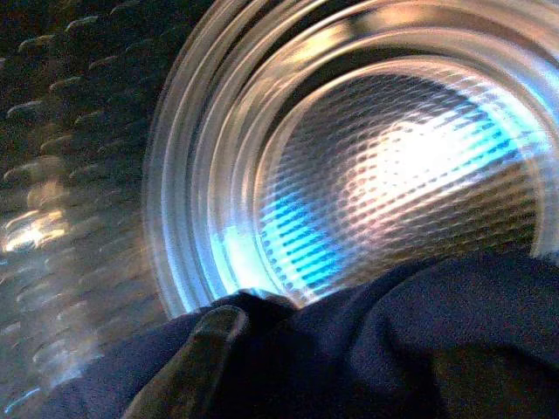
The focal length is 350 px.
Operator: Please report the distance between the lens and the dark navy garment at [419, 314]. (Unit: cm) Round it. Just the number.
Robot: 7
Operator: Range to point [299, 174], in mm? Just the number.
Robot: 457
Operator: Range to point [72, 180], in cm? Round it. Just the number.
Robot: 39
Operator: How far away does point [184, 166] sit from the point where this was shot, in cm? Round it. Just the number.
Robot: 46
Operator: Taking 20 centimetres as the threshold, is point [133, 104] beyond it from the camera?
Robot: yes
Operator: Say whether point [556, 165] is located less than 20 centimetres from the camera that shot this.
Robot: no
